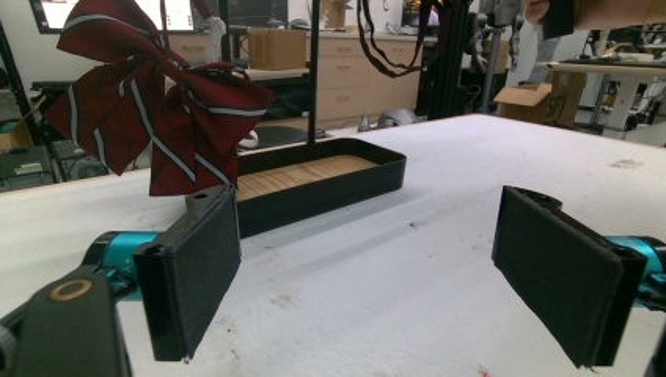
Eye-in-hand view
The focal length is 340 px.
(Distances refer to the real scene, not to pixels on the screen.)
dist pixel (589, 352) to pixel (550, 351): 0.123 m
farthest of pixel (431, 146) and pixel (589, 352): pixel (431, 146)
pixel (629, 266) depth estimate: 0.058 m
nearest pick (pixel (550, 351), pixel (457, 264)): pixel (550, 351)
range to pixel (589, 212): 0.303 m
camera depth of pixel (201, 310): 0.075 m
